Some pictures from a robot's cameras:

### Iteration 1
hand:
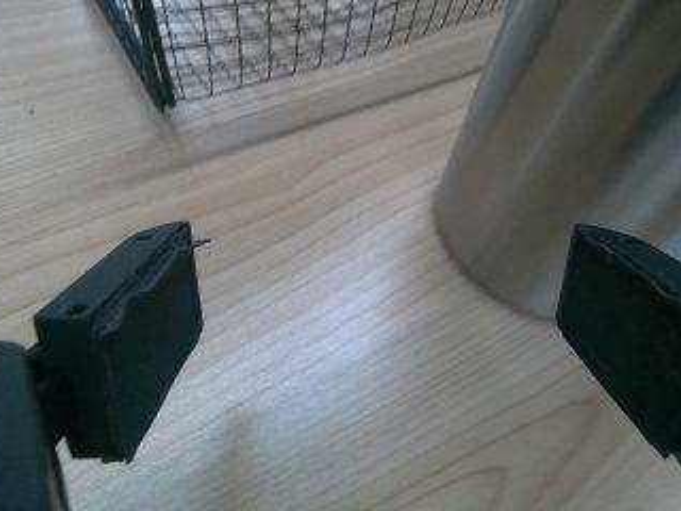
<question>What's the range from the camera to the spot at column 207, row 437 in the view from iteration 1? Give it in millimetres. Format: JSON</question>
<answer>{"answer_mm": 132}</answer>

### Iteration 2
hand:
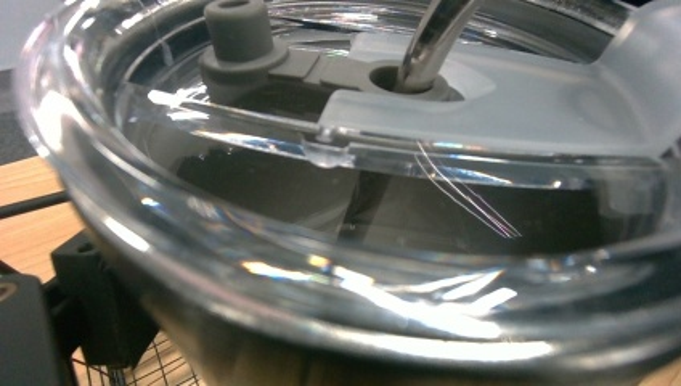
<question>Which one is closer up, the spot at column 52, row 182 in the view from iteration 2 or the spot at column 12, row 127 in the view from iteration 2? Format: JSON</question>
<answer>{"answer": "spot at column 52, row 182 in the view from iteration 2"}</answer>
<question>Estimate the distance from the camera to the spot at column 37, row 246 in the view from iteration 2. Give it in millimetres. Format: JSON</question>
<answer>{"answer_mm": 230}</answer>
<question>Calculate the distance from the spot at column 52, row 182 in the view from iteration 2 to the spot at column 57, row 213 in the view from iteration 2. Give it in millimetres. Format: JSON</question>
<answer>{"answer_mm": 33}</answer>
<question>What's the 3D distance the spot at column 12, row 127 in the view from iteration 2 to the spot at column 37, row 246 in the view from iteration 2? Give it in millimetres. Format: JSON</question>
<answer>{"answer_mm": 1325}</answer>
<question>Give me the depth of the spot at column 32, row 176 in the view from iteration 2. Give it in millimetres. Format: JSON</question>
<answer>{"answer_mm": 268}</answer>
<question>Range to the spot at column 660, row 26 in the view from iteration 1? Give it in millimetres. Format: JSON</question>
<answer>{"answer_mm": 85}</answer>
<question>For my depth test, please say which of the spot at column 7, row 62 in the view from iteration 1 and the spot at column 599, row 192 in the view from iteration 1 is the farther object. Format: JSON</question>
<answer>{"answer": "spot at column 7, row 62 in the view from iteration 1"}</answer>
